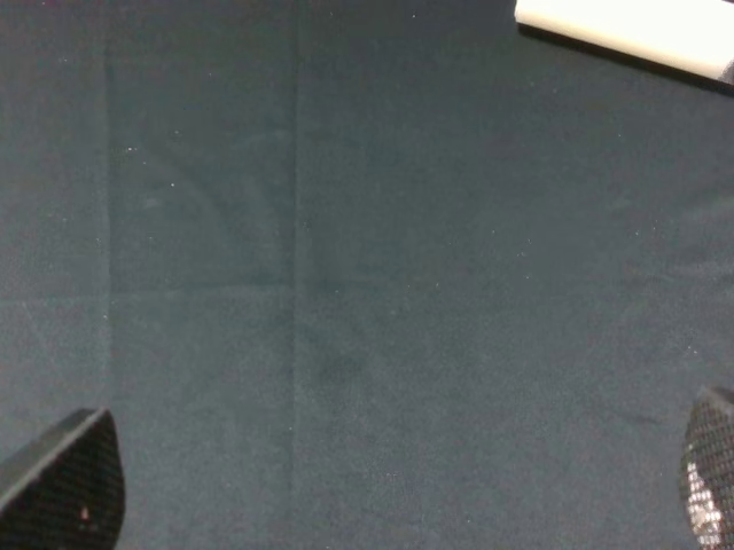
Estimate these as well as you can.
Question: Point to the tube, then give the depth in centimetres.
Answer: column 631, row 25, 47 centimetres

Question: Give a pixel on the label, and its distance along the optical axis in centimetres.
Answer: I don't see any label in this image.

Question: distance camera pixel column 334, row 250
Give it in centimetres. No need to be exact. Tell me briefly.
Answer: About 41 centimetres from the camera.

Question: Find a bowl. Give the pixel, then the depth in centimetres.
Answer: I can't spot any bowl.

